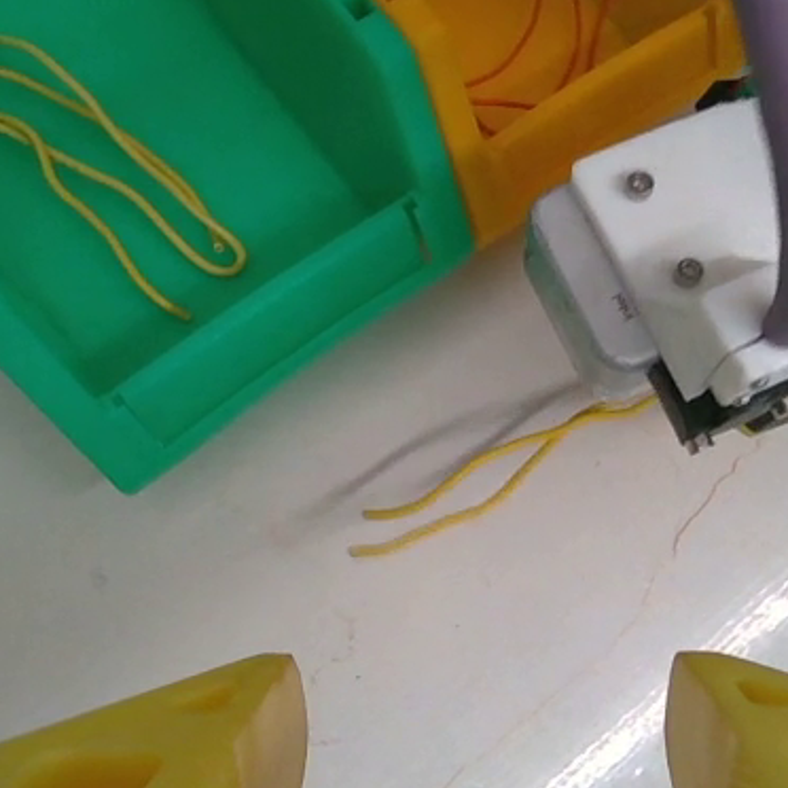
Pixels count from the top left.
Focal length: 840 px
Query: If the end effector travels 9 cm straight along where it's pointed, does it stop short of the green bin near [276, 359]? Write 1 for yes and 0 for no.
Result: 1
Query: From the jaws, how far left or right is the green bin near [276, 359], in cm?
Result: left by 5.4
